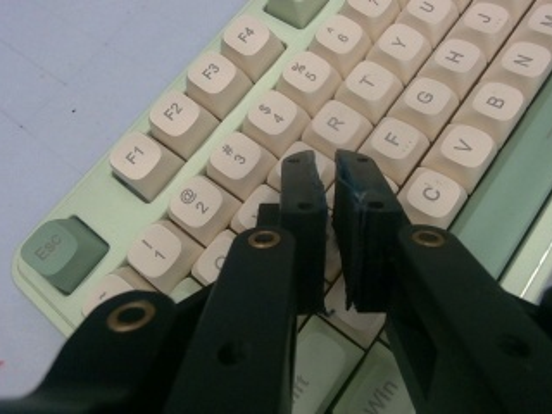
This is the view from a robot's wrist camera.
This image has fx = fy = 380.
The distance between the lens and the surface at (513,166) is 10.5 cm.
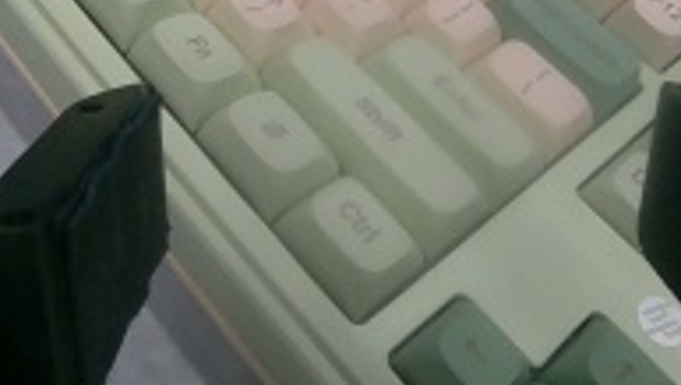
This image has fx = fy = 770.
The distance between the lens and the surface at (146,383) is 14.1 cm.
